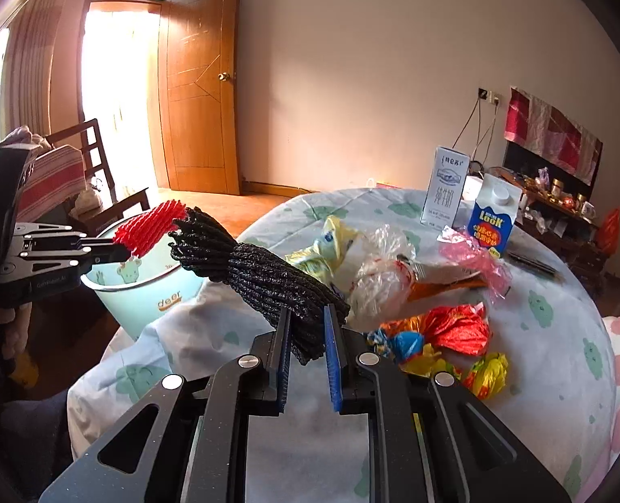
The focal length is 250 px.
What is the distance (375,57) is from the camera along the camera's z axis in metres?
1.218

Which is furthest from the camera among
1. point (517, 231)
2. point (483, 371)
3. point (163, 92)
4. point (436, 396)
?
point (163, 92)

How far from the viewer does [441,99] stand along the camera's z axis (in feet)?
4.038

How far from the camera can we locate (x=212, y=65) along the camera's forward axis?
1363 mm

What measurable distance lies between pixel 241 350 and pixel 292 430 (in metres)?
0.074

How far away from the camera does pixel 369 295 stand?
0.210m

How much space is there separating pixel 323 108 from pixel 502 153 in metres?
1.296

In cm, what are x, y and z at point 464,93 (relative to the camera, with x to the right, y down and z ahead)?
(100.9, -102.3, 114.8)

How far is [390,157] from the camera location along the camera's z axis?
1578 millimetres

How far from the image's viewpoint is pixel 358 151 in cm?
162.4

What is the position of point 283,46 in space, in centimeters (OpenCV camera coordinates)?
(-17.4, -144.4, 130.9)

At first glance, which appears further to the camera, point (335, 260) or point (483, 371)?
point (335, 260)

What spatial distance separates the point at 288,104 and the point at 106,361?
1.808 meters

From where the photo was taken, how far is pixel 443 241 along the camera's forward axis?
0.297 metres

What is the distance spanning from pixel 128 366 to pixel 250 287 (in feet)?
0.598

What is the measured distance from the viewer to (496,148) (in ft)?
4.040

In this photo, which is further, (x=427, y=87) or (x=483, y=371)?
(x=427, y=87)

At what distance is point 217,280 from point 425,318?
171 mm

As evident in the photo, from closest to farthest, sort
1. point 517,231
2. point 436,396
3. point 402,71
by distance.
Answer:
point 436,396 → point 517,231 → point 402,71

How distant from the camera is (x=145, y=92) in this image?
5.201 feet

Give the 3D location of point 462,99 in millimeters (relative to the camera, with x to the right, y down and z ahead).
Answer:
(996, -985, 1176)

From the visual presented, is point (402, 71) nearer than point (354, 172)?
Yes

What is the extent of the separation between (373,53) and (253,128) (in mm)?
1051
